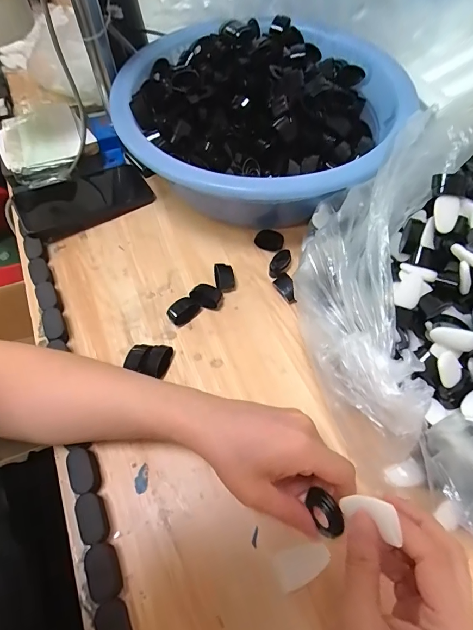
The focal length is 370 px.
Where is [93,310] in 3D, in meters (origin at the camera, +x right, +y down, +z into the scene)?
(-0.159, -0.005, 0.405)

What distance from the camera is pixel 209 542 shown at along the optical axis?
0.957 ft

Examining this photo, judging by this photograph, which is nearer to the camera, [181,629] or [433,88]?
[181,629]

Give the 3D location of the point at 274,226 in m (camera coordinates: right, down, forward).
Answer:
(0.047, -0.111, 0.457)

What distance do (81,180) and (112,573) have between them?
0.47m

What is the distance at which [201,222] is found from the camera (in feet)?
1.59

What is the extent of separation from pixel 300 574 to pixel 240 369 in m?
0.18

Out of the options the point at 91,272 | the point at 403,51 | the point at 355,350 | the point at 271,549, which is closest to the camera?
the point at 355,350

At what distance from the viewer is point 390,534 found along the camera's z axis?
208mm

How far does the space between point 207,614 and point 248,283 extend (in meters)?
0.30

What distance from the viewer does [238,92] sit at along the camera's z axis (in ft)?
1.63

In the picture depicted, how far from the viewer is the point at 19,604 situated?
0.34 m

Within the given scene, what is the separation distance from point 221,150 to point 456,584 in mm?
427

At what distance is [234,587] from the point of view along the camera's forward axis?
276 millimetres

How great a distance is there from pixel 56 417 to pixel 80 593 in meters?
0.13

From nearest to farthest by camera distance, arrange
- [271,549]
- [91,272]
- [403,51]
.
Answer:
[271,549]
[91,272]
[403,51]

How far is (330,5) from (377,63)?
121 mm

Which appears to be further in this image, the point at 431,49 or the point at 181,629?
the point at 431,49

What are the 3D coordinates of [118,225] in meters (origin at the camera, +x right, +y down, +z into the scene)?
(-0.154, -0.117, 0.474)

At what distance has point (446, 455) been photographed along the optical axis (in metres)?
0.29

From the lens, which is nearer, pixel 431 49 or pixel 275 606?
pixel 275 606

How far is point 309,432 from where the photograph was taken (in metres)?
0.25

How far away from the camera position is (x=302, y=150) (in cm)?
45.4
